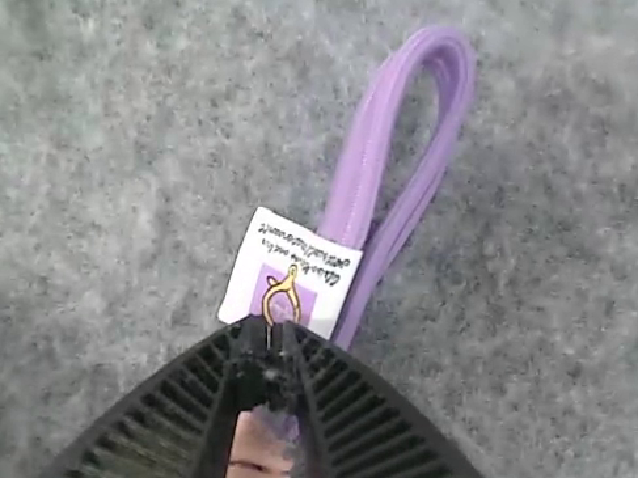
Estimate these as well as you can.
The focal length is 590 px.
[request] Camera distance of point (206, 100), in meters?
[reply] 0.142 m.
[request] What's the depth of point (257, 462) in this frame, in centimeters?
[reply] Approximately 12.4 cm.
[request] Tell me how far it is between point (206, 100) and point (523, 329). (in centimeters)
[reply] Around 9.4 cm.
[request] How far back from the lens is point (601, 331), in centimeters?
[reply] Roughly 14.5 cm.
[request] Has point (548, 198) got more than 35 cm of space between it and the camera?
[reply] No.
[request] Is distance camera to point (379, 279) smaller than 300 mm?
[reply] Yes.
